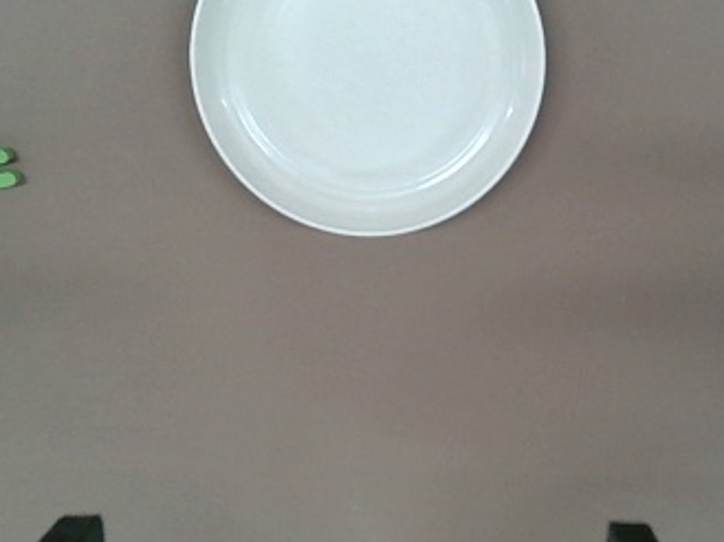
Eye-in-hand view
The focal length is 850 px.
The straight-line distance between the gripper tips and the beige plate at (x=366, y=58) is 368 mm.
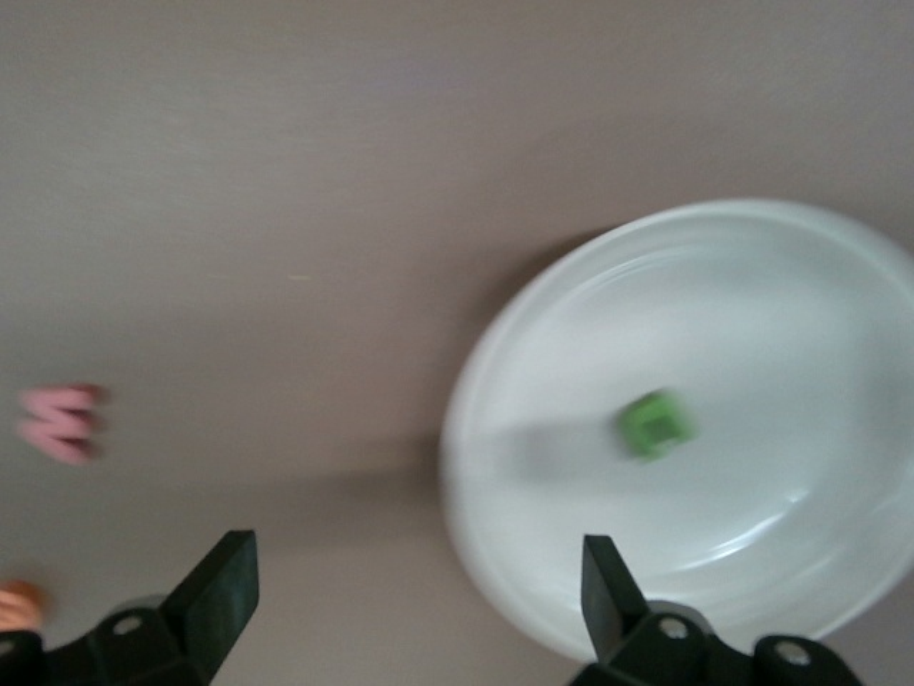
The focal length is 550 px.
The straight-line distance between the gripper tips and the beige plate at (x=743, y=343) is 151 mm.
